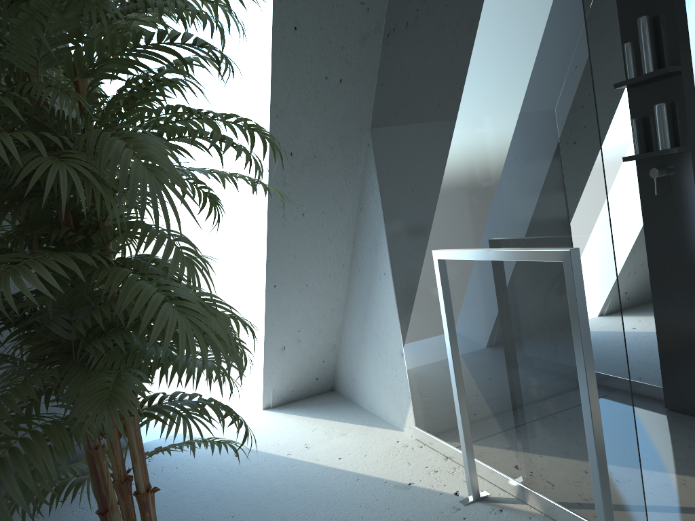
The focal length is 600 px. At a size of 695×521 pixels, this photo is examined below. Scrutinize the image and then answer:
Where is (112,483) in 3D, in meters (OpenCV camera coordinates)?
(-0.52, 0.49, 1.32)

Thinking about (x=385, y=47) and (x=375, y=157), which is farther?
(x=375, y=157)

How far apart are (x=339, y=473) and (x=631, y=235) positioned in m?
1.62

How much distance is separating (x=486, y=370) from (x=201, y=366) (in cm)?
117

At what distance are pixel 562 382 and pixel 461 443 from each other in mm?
479

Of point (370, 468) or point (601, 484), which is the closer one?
point (601, 484)

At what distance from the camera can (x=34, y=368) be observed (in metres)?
1.21

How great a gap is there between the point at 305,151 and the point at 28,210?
4.32 feet

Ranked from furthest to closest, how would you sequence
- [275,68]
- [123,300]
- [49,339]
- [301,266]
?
[301,266] > [275,68] > [49,339] > [123,300]

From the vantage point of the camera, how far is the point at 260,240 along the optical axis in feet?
9.14

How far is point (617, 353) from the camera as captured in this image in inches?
59.0

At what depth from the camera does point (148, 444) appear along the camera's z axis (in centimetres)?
315

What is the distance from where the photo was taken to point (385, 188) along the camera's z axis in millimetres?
2502

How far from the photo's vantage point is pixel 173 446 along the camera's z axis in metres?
1.53

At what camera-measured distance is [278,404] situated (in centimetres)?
344

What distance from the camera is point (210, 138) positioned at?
1.34m

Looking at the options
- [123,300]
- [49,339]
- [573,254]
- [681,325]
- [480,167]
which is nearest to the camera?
[123,300]

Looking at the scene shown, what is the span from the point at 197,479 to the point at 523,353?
1.54 metres

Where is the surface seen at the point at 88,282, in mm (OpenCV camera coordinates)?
(-540, 46, 1254)

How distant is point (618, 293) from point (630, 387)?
24 cm

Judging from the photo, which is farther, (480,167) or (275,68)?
(275,68)

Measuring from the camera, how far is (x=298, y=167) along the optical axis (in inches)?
99.0

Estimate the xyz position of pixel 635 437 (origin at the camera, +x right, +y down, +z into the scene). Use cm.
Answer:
(72, 44, 149)
